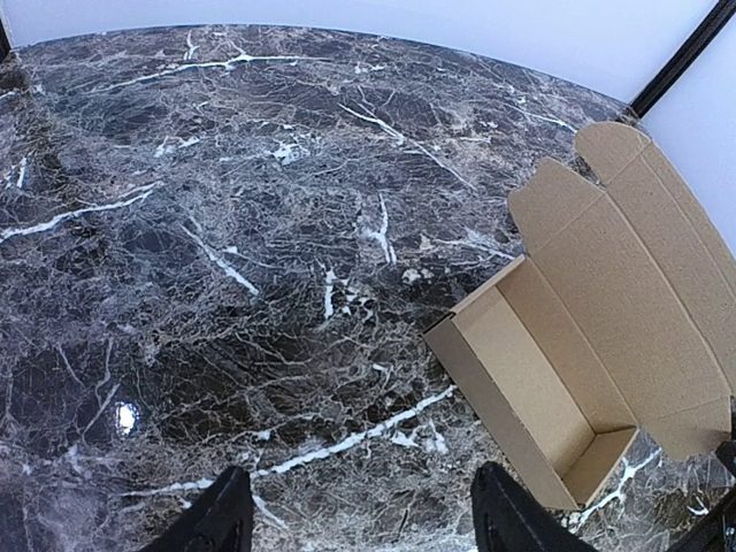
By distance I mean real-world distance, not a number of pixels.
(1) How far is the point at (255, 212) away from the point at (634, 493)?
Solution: 44.1 centimetres
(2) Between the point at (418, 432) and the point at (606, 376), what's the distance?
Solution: 15.8 centimetres
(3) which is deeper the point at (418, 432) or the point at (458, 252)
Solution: the point at (458, 252)
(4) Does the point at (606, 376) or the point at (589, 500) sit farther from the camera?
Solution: the point at (606, 376)
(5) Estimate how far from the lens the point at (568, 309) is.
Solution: 27.3 centimetres
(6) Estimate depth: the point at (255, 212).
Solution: 31.3 centimetres
